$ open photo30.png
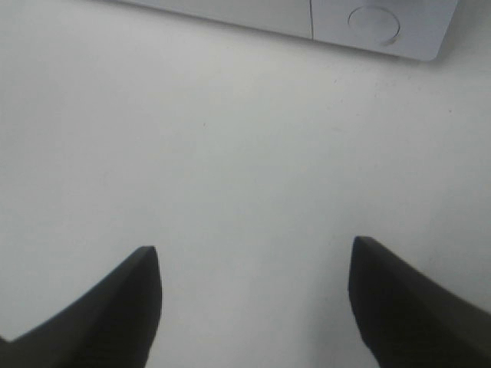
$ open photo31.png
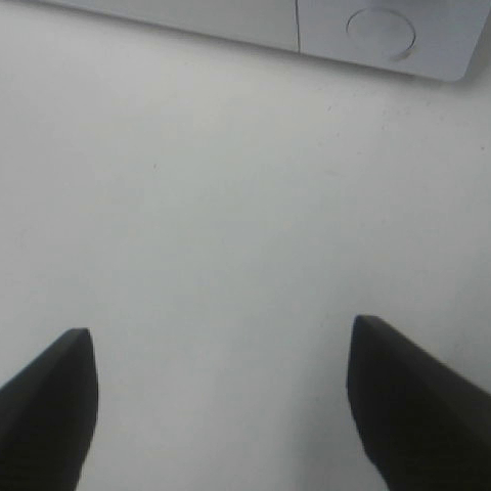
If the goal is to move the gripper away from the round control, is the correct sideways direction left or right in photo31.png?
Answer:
Left.
